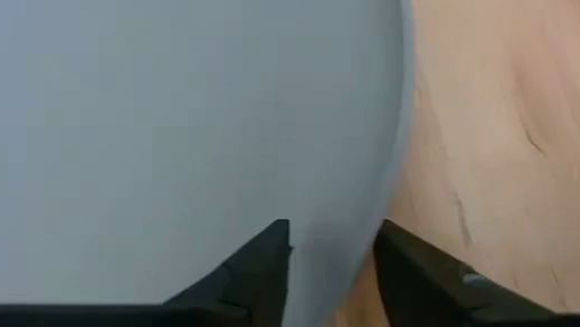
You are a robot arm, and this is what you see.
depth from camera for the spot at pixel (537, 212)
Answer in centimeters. About 10.8 cm
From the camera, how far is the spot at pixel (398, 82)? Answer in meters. About 0.121 m
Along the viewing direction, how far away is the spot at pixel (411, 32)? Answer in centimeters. About 12.3 cm
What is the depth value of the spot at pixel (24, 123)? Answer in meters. About 0.153 m
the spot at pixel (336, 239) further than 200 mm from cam Nope
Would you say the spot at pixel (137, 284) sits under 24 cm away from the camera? Yep
